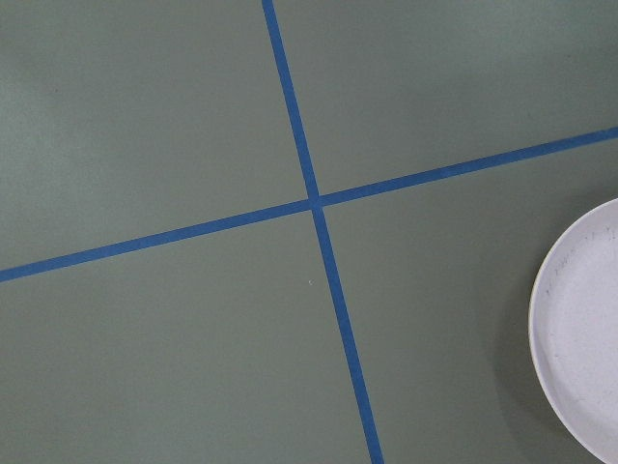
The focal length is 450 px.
Input: Give the depth of point (209, 373) relative to the camera. Reply in plain English.
Output: 380 mm, roughly.
Input: What is the distance between point (343, 101) and point (4, 240), measured point to point? Reply in plain English.
Output: Somewhere around 329 mm.
Input: the depth at point (343, 101)? Reply in plain English.
Output: 411 mm.
Input: Say the depth of point (4, 240). Reply in plain English.
Output: I'd say 399 mm.
Input: Point (466, 275): less than 200 mm from camera?
Output: no
